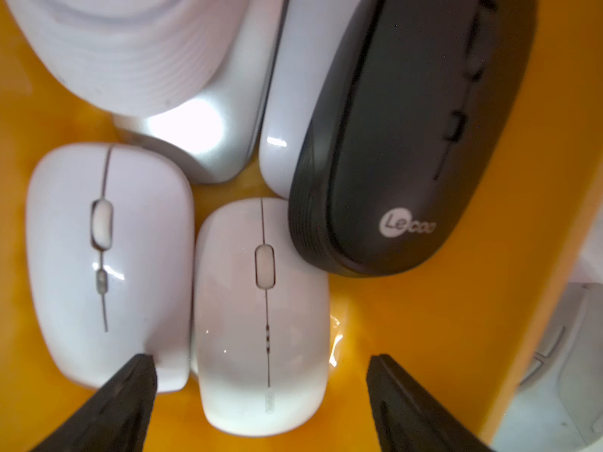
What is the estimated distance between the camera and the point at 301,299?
105 mm

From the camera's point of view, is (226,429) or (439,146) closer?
(439,146)

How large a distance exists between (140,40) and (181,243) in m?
0.061

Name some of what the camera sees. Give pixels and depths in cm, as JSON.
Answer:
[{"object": "dotted-line white mouse", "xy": [261, 306], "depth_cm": 10.0}, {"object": "black matte mouse", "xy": [398, 156], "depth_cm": 7.7}, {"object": "grey-wheeled white mouse", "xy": [104, 254], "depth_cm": 8.2}]

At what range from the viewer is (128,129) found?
3.43 inches

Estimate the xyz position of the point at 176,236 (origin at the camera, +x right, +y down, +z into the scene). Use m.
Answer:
(-0.049, 0.004, 0.092)

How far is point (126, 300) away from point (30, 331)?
0.042 m

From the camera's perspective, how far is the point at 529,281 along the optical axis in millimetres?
77

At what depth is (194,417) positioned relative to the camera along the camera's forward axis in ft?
0.402

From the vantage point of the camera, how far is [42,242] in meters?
0.078

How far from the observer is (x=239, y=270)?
0.099 metres

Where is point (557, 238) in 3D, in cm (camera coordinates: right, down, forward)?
(6.5, 0.3, 7.4)

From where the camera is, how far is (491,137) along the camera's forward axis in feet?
0.280

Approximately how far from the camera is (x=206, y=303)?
9.7cm

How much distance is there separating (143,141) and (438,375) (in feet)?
0.434

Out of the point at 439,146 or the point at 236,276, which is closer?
the point at 439,146

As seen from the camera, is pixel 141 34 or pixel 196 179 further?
pixel 196 179

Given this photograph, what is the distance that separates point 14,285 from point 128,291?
0.040m
